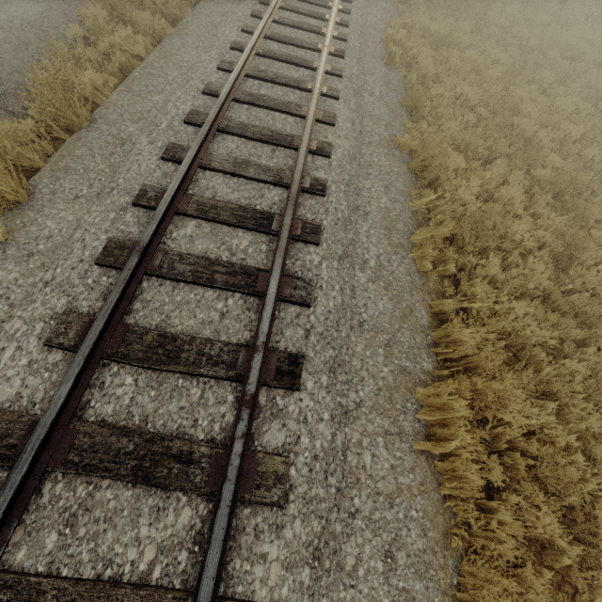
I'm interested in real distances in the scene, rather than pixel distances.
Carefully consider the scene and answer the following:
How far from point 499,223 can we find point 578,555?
4601mm

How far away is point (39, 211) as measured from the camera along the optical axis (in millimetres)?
3844

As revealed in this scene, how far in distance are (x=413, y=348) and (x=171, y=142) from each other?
181 inches

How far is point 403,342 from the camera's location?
12.3 ft

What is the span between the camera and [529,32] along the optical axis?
11.4 meters

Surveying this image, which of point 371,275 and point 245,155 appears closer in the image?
point 371,275

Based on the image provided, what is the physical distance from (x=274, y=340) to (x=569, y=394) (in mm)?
4158

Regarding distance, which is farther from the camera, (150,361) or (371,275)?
(371,275)

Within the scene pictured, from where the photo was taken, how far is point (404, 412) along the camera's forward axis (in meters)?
3.31

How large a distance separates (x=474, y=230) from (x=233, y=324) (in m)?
4.12

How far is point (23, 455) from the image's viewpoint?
2.27m

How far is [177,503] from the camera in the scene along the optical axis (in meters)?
2.46

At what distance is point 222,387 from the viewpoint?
2982 millimetres

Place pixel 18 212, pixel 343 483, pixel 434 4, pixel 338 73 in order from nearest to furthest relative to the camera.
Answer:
pixel 343 483, pixel 18 212, pixel 338 73, pixel 434 4

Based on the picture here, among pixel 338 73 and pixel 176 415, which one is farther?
pixel 338 73

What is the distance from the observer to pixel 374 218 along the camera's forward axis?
4797mm

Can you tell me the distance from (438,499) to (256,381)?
2.23 metres

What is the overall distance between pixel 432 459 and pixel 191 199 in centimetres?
429

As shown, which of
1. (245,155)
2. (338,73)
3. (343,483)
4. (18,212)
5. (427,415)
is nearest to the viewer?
(343,483)

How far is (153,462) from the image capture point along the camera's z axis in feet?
8.32

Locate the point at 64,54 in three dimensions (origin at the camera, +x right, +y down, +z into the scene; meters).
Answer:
(-4.61, -4.82, 5.87)

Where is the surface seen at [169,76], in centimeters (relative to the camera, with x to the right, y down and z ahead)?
(-256, -437, 587)

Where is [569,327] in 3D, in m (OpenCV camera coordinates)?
(4.07, 0.41, 4.56)
